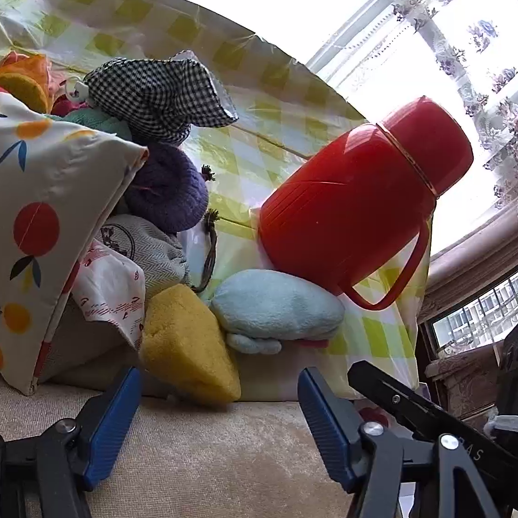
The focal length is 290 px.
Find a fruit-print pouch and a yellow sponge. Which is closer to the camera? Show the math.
Fruit-print pouch: at (24, 190), depth ≈ 7.7 cm
Yellow sponge: at (183, 347), depth ≈ 12.7 cm
Depths: 7.7 < 12.7
Closer: fruit-print pouch
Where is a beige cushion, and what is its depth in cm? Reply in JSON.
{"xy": [235, 492], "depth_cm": 10.2}
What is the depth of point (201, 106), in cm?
13.8
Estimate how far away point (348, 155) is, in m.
0.205
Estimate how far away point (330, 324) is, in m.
0.204
